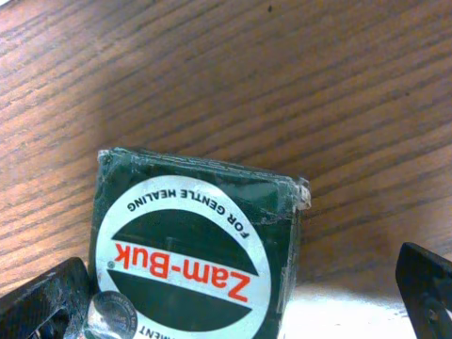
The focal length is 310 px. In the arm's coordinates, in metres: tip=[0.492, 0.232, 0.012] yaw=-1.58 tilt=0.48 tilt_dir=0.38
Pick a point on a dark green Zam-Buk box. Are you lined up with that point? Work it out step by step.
Dark green Zam-Buk box: at (194, 246)
Going straight down, the gripper lands at: (233, 280)
Offset right in the image ≈ -0.009 m
Offset up in the image ≈ 0.013 m
Image right, in the arm's axes = (cos(yaw), sin(yaw)) = (cos(-1.58), sin(-1.58)) = (-0.009, -1.000)
Image up, in the arm's axes = (-sin(yaw), cos(yaw)) = (1.000, -0.009)
Move = offset right * image right + offset up * image up = -0.009 * (-0.009, -1.000) + 0.013 * (1.000, -0.009) = (0.013, 0.009) m
New position = tip + move = (0.492, 0.232) + (0.013, 0.009) = (0.505, 0.241) m
Length of the move = sqrt(0.013^2 + 0.009^2) = 0.016 m
Lined up (within 0.02 m)? 0.016 < 0.02, so yes
